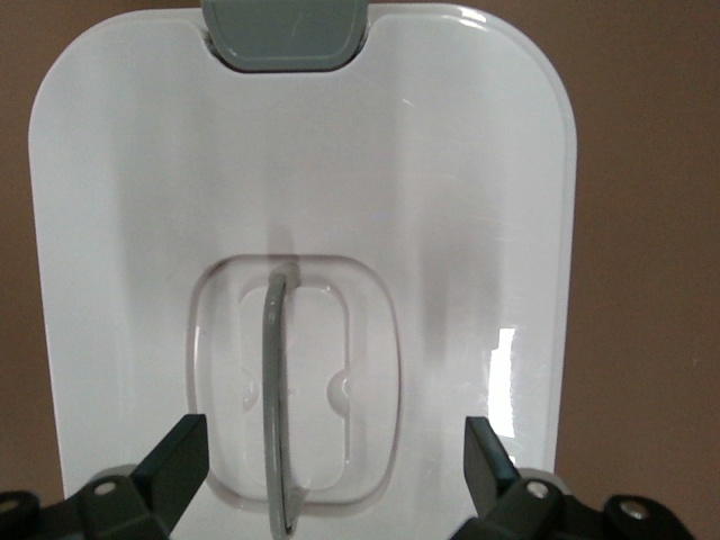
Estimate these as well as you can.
**Does the gripper move away from the grey clip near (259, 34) when it travels right? Yes or no?**
yes

**Which vertical direction in the image is the thin grey handle from the grey clip? Answer up or down.**
down

**Judging by the photo, is the thin grey handle left of the gripper fingertips or right of them?**
left

